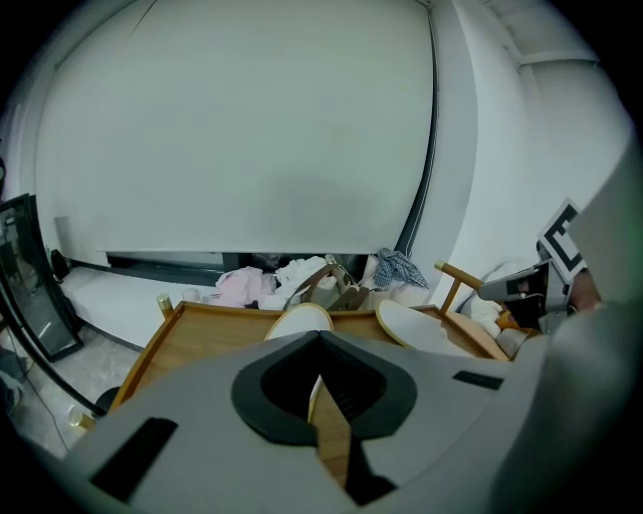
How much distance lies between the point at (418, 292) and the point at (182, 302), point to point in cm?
Best guess: 75.9 centimetres.
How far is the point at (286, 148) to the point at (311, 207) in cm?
Roughly 24.6 centimetres in a straight line.
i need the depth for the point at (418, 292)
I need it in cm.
55.7 centimetres.
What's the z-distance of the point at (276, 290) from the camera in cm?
Around 57.6 centimetres.
